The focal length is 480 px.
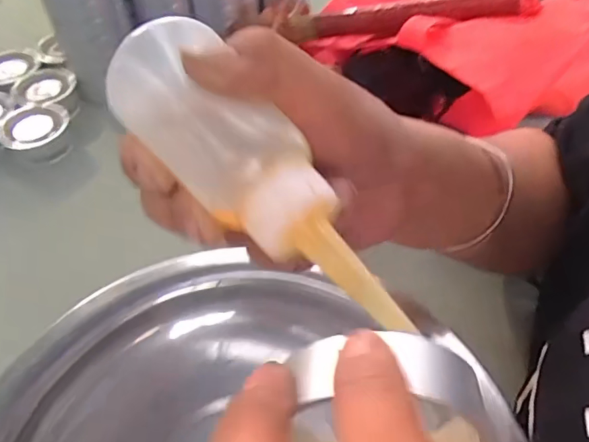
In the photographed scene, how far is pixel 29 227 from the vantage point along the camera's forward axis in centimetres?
50.5

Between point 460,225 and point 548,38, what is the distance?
287mm

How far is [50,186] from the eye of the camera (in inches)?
19.35

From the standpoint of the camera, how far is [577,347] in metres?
0.248

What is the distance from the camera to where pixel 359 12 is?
0.523 metres

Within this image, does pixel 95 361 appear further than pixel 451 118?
No

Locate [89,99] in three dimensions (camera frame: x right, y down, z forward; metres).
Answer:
(-0.229, -0.136, 0.538)

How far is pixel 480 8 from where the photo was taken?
466 millimetres

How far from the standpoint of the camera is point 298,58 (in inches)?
6.76

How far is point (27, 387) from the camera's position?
277 mm

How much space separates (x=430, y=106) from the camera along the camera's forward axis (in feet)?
1.748

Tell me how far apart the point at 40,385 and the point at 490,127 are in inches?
17.53

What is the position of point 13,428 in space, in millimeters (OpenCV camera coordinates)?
(-157, 117, 267)

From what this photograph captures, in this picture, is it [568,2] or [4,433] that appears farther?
[568,2]

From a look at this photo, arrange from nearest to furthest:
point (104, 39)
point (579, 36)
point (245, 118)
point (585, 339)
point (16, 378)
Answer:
1. point (245, 118)
2. point (585, 339)
3. point (16, 378)
4. point (579, 36)
5. point (104, 39)

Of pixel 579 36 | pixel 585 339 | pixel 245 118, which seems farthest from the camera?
pixel 579 36

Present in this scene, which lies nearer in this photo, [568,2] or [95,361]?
[95,361]

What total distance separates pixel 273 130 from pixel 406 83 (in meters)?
0.376

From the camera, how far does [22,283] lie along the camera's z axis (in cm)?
53.1

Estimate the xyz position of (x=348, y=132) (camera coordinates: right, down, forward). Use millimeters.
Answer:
(22, -36, 195)

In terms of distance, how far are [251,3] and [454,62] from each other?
0.322 m

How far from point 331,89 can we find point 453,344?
7.77 inches

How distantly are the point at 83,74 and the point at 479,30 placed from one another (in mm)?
402
